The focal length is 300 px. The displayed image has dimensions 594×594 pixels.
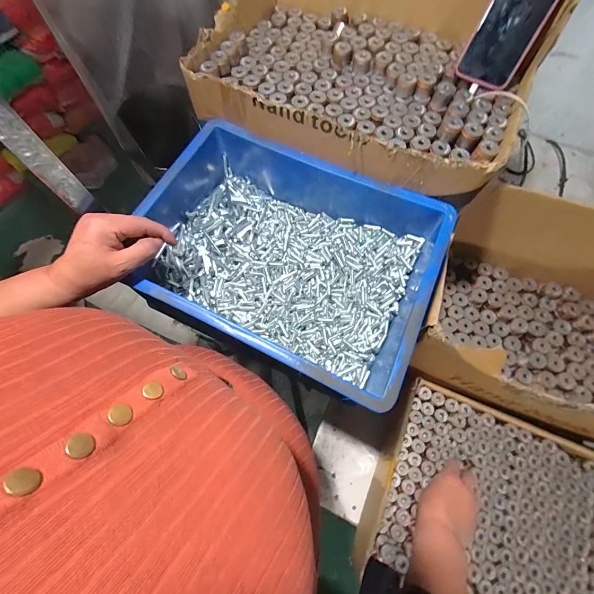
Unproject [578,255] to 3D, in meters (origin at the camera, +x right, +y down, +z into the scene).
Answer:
(0.561, -0.083, 0.593)

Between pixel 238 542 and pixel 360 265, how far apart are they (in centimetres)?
40.1

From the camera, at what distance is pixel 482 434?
1.761 feet

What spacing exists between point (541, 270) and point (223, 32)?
0.796m

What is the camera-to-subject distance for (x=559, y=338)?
0.654 meters

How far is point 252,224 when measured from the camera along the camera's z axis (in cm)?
52.9

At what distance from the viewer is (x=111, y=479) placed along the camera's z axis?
0.144m

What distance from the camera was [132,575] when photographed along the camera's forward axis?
0.404 feet

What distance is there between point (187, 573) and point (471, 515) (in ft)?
1.413

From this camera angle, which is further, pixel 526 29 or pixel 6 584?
pixel 526 29

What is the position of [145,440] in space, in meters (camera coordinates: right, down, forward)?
(-0.086, 0.082, 0.168)

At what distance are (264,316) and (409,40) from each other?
0.509 meters

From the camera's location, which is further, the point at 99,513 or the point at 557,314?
the point at 557,314

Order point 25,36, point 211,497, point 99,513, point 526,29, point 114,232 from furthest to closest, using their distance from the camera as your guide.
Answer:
point 25,36 → point 526,29 → point 114,232 → point 211,497 → point 99,513

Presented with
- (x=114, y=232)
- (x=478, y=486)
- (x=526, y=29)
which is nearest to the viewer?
(x=114, y=232)

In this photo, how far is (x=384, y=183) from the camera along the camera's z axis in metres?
0.425

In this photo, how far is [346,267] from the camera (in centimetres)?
48.9

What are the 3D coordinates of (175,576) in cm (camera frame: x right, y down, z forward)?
(-5.3, 12.2, 12.9)

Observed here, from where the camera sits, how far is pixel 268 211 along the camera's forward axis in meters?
0.544

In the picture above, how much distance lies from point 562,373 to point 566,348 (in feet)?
0.194

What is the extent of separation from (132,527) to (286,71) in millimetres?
594

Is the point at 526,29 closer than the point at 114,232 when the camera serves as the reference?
No

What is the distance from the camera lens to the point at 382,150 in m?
0.380
